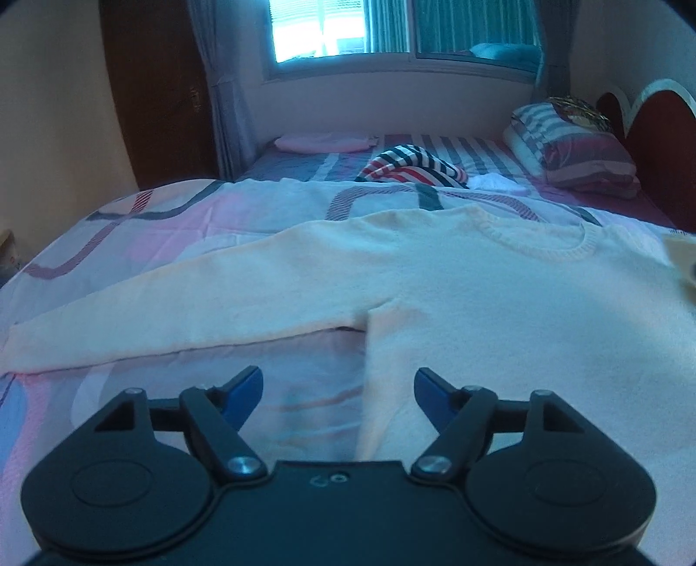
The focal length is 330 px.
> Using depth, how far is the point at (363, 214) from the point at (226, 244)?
approx 15.3cm
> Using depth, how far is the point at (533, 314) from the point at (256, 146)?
approx 191.9cm
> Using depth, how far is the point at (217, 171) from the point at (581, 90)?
approx 233.2cm
